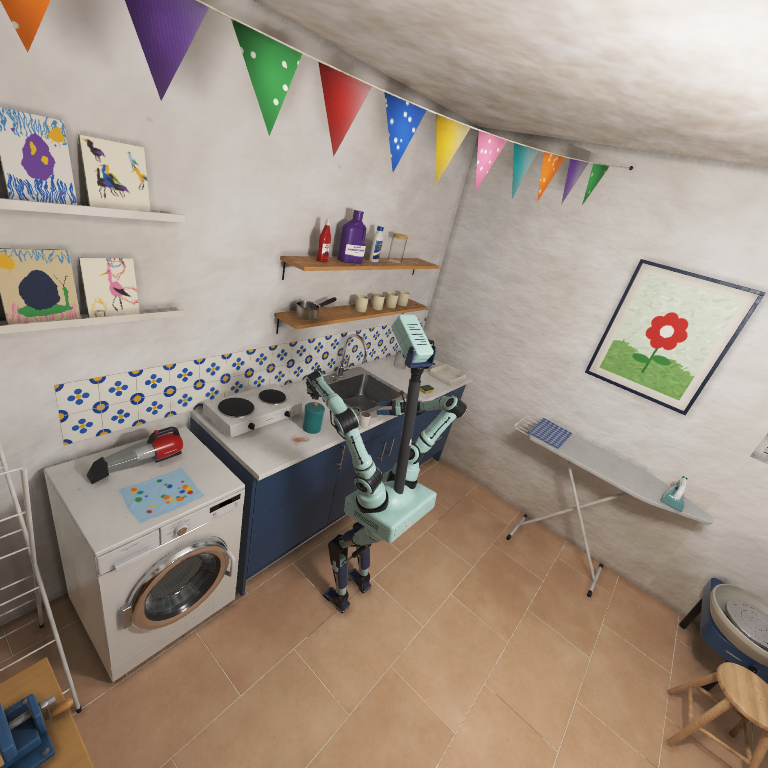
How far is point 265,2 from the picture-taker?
1.535m

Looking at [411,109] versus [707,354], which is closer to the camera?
[411,109]

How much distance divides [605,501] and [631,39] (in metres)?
2.792

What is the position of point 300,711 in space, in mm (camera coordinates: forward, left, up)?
(1863, 384, -1507)

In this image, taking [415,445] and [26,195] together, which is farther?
[415,445]

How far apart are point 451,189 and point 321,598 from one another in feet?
9.634

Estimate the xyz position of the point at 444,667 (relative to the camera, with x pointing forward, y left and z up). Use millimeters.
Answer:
(2178, -325, -1525)

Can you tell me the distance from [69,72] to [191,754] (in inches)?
99.25

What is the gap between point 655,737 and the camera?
210.2 cm

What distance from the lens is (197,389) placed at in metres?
2.135

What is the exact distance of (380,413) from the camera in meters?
2.280

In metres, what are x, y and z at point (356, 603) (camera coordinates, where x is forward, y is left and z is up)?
(2.389, 0.162, -1.295)

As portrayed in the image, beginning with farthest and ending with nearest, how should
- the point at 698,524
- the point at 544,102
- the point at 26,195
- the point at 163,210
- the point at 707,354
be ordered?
the point at 698,524
the point at 707,354
the point at 544,102
the point at 163,210
the point at 26,195

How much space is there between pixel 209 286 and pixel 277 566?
5.547 ft

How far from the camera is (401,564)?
2.704 m

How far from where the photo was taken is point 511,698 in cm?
211.5

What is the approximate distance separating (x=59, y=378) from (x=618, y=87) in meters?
2.423

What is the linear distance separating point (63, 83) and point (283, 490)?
5.860 feet

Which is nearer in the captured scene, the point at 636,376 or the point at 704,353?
the point at 704,353

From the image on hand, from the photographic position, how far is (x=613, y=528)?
9.874ft

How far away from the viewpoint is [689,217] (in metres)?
2.349

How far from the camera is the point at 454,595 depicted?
8.478ft

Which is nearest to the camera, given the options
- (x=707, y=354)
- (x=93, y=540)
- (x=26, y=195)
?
(x=26, y=195)
